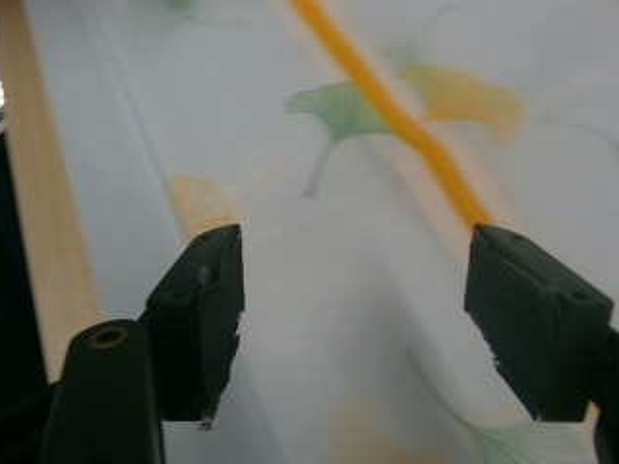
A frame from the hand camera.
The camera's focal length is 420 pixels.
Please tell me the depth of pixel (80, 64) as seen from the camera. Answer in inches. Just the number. 8.1
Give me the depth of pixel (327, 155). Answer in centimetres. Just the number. 17.1
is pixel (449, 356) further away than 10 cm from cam yes
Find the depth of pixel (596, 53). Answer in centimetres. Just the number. 17.9
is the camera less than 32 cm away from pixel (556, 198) yes
